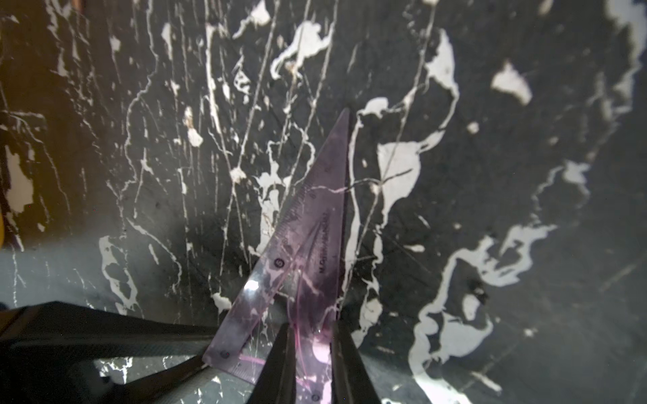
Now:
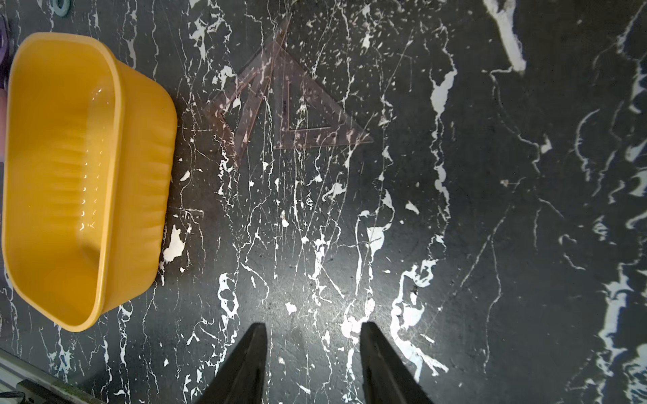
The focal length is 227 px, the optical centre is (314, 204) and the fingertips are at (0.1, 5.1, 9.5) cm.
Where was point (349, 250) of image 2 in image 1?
[334, 201]
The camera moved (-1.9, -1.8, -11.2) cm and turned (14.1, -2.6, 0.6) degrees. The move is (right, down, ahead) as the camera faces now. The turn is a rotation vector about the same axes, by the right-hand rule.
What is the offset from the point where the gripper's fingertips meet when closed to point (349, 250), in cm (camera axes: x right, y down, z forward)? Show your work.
Match in image 1: (334, 201)
Lens distortion: small
With the camera's turn undone = (334, 201) rotated by (-14.1, 2.6, -0.6) degrees = (345, 258)
Disparity in y = 258 - 250 = 8 px, too small to triangulate
Depth ~ 19.6 cm
Right of the camera ~ 3.1 cm
Down from the camera ~ 3.7 cm
Offset = (right, down, depth) - fingertips = (3.1, 3.7, 19.6) - (0.1, 5.1, 9.5) = (3.0, -1.4, 10.1) cm
Between the fingers? no
